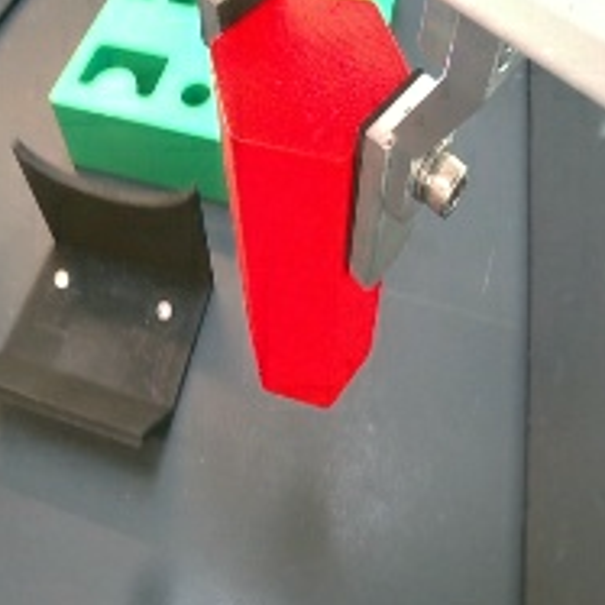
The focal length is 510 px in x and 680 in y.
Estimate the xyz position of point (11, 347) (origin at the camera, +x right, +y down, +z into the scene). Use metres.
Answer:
(-0.187, 0.022, 0.317)

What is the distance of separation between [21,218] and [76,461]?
162 millimetres

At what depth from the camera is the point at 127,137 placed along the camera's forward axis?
1.175ft

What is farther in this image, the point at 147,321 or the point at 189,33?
the point at 189,33

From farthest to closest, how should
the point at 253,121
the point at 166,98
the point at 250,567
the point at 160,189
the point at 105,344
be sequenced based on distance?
the point at 160,189
the point at 166,98
the point at 105,344
the point at 250,567
the point at 253,121

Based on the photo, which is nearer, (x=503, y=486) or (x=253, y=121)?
(x=253, y=121)

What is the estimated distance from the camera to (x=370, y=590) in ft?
0.880

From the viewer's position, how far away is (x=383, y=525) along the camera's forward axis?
28.2 cm

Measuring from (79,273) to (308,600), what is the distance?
0.717 ft

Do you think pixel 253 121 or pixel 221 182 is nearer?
pixel 253 121

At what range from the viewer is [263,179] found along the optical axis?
114 mm

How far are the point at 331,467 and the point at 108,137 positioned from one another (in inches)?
9.37

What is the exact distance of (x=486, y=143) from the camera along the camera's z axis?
0.407 m

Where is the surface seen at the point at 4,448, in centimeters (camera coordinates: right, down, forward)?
(-17.9, 6.6, 29.7)

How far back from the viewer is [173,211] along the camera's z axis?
0.975ft

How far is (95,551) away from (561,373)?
27.4cm

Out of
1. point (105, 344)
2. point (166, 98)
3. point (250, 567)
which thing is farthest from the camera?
point (166, 98)

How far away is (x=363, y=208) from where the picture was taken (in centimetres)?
11.5

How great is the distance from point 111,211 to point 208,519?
15.3 centimetres

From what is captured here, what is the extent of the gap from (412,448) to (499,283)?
114 millimetres

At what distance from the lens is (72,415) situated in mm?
268

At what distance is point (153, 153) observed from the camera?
362 mm

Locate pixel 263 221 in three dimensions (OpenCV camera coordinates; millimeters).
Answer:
(-10, -15, 124)
